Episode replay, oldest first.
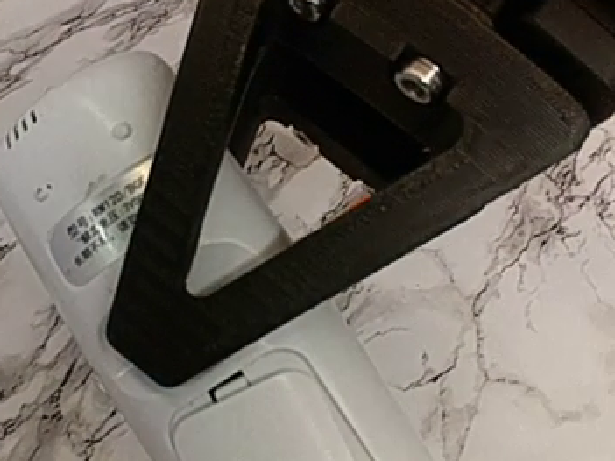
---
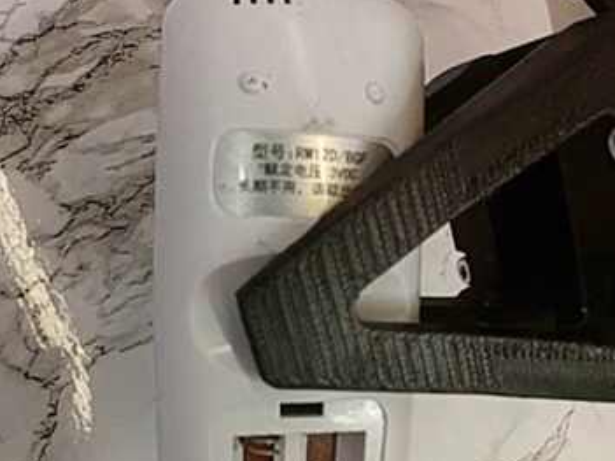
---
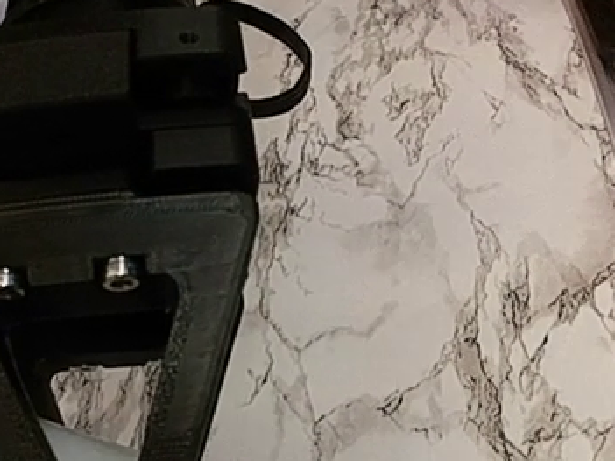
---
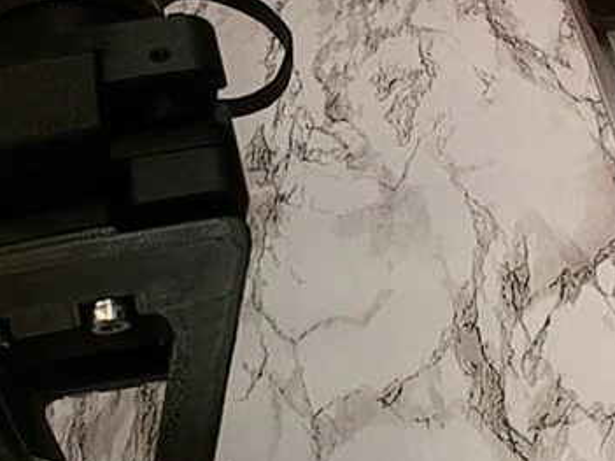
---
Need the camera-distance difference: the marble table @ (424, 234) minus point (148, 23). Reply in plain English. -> 21.4 cm more distance.
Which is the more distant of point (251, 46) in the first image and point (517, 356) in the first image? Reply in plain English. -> Looks like point (517, 356) in the first image.
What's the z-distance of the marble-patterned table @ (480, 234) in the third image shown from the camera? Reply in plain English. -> 30.6 cm or so.
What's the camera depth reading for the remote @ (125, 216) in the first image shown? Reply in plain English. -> Looks like 9.8 cm.
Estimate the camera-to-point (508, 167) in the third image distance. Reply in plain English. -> I'd estimate 32.4 cm.
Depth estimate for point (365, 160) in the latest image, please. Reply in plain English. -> Point (365, 160) in the latest image sits about 34.1 cm away.
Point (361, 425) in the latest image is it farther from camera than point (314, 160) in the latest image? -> No
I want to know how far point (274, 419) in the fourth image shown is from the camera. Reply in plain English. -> It's 27.4 cm away.
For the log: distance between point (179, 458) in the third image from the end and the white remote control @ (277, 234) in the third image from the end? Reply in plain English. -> About 3.8 cm.
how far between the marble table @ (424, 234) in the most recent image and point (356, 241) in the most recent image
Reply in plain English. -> ~3.7 cm
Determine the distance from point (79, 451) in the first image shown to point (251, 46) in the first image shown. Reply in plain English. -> Roughly 18.6 cm.
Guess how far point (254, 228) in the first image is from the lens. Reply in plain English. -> About 10.3 cm.
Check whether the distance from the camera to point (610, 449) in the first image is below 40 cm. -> Yes
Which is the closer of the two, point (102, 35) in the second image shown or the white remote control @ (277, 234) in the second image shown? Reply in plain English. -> The white remote control @ (277, 234) in the second image shown is in front.
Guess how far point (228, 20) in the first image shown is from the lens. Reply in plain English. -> It's roughly 8.7 cm from the lens.
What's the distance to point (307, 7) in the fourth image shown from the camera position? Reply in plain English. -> 44.5 cm or so.
